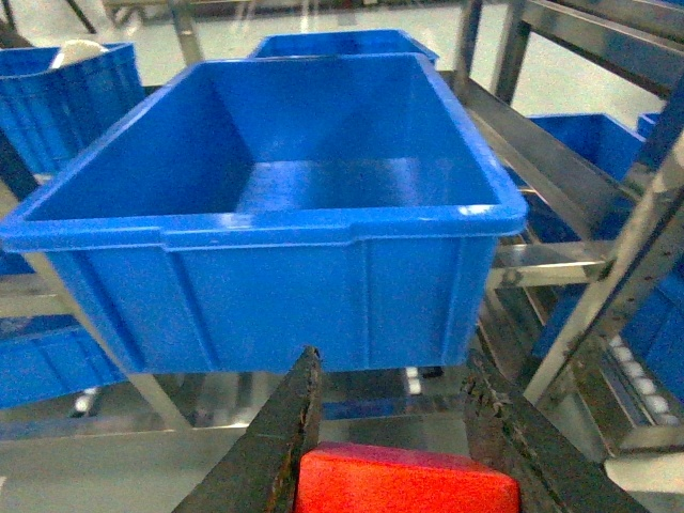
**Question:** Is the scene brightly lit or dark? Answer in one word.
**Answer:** Bright

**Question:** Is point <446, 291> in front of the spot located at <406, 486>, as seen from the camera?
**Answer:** No.

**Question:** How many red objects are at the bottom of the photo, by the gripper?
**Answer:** Just one.

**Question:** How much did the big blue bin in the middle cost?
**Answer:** The photo doesn't show what the bin cost, so I can't tell.

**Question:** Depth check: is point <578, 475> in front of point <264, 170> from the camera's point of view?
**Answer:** Yes.

